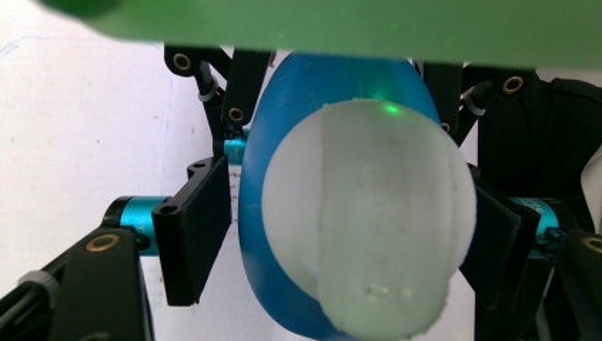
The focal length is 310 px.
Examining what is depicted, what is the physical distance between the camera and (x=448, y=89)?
0.102m

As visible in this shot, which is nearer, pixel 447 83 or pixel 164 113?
pixel 447 83

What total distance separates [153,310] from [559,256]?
0.314 metres

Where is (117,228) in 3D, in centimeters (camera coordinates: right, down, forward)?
(-4.3, 1.4, 7.2)

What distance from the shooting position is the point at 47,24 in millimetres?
311

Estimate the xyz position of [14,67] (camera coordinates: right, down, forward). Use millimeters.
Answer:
(-285, -103, 307)

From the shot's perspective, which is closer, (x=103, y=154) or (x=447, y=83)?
(x=447, y=83)

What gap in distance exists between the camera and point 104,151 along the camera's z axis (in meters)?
0.300

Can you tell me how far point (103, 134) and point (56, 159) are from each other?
51 mm

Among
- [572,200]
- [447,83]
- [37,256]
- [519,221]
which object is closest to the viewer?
[519,221]

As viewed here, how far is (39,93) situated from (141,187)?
0.466 feet

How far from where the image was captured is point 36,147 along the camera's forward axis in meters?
0.301

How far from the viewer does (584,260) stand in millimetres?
61

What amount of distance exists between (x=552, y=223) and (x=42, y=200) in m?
0.383

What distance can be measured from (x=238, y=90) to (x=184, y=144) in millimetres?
218

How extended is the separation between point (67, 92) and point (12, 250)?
6.32 inches

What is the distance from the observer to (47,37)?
0.310 meters

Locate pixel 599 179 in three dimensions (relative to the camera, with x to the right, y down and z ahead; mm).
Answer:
(370, 11, 380)

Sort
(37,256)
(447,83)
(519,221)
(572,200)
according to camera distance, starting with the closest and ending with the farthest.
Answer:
(519,221) < (447,83) < (37,256) < (572,200)

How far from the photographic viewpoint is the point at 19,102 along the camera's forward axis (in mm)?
305

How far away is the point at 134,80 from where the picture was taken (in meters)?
0.305

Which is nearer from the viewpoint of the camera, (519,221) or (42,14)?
(519,221)

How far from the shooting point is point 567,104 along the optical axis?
1.328 ft
